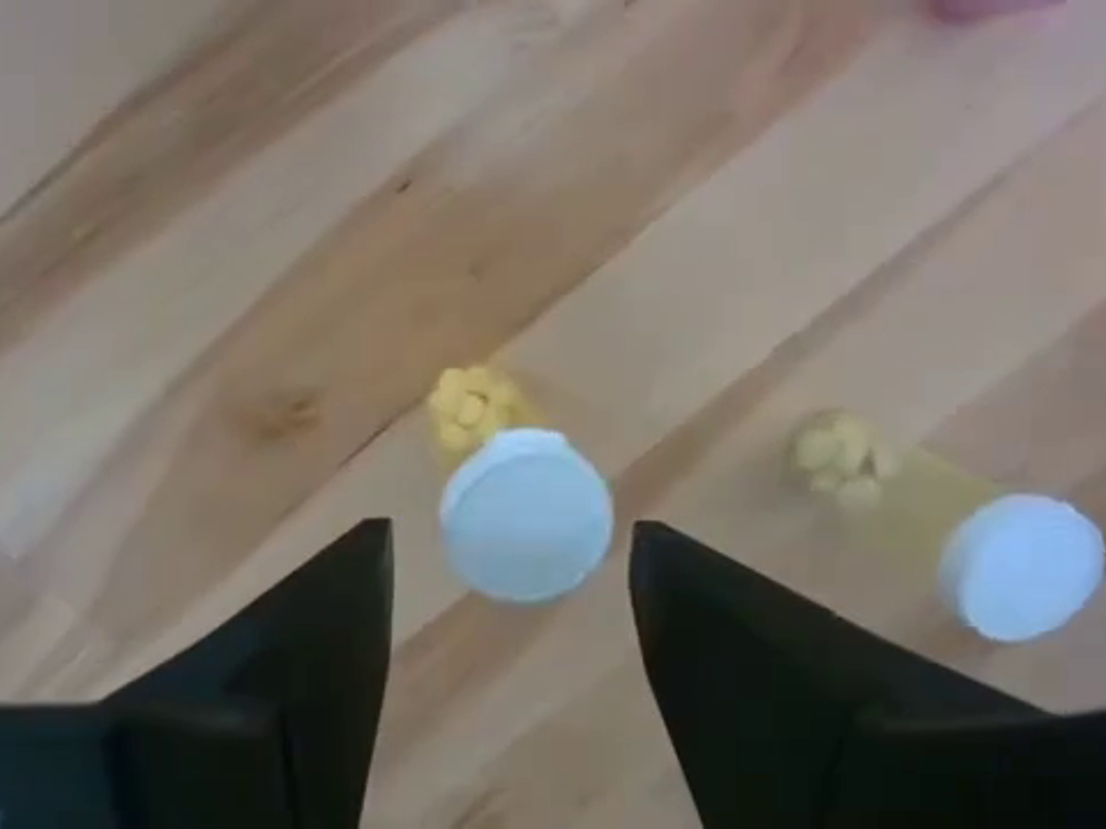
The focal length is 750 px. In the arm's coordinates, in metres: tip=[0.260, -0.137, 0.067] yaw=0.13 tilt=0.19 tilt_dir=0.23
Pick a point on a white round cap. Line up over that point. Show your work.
White round cap: at (526, 516)
Going straight down, the gripper lands at: (510, 542)
Gap right in the picture ≈ 0.003 m
Gap up in the picture ≈ 0.004 m
Picture right, in the arm's axes = (cos(yaw), sin(yaw)) = (cos(0.13), sin(0.13)) = (0.992, 0.130)
Picture up, in the arm's axes = (-sin(yaw), cos(yaw)) = (-0.130, 0.992)
Move = gap right × picture right + gap up × picture up = 0.003 × (0.992, 0.130) + 0.004 × (-0.130, 0.992) = (0.002, 0.004) m
Goal = tip + move = (0.260, -0.137) + (0.002, 0.004) = (0.262, -0.133) m
Distance to move = √(0.002² + 0.004²) = 0.004 m
Lined up already (within 0.02 m)? 0.004 < 0.02, so yes
